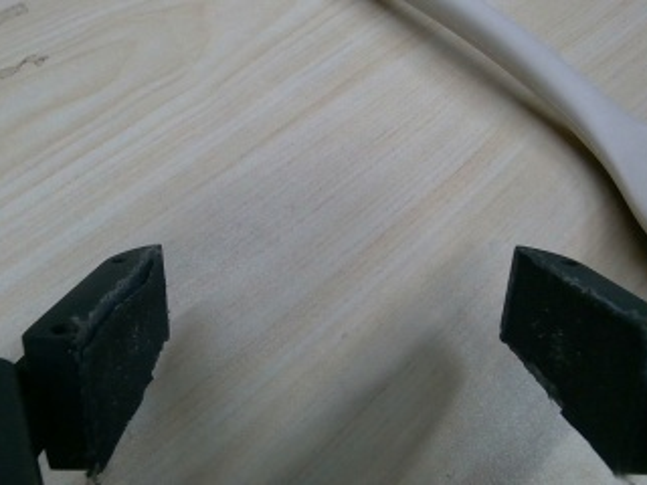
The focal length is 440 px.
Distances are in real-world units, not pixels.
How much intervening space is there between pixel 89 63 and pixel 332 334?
4.72 inches

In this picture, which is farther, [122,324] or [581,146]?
[581,146]

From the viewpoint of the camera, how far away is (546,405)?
0.115 metres

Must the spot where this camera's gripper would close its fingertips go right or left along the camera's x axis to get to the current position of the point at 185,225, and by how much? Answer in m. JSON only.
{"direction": "left", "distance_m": 0.042}

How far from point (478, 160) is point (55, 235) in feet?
0.422

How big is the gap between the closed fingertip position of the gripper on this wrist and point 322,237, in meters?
0.015

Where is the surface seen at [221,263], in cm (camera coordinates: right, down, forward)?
(-2.8, 0.6, 11.9)

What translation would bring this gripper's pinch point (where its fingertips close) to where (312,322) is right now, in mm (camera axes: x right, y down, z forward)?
(-6, 13, 2)

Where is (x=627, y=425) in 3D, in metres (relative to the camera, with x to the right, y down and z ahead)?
(0.044, 0.027, 0.066)

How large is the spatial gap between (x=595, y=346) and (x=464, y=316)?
50mm

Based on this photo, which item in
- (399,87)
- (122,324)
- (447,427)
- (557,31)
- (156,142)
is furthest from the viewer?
(557,31)

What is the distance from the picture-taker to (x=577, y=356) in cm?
7.5

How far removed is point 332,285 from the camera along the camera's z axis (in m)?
0.121

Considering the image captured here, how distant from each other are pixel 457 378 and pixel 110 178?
4.40 inches

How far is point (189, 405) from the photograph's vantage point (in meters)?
0.104

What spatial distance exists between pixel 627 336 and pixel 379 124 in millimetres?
99

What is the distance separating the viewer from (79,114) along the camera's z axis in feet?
0.439

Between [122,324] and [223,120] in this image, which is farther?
[223,120]

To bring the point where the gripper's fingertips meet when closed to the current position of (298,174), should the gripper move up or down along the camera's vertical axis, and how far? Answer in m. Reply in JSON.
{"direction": "up", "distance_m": 0.028}

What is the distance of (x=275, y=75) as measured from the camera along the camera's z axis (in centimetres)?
14.9

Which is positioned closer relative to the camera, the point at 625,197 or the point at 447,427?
the point at 447,427

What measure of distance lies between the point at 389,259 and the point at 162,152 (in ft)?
0.247

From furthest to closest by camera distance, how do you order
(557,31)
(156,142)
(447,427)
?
(557,31), (156,142), (447,427)

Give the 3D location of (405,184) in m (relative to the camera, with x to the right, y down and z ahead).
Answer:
(0.025, -0.018, 0.137)

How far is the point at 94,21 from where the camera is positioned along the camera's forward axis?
0.494 ft

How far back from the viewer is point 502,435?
4.33 inches

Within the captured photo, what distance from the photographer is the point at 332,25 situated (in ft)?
0.534
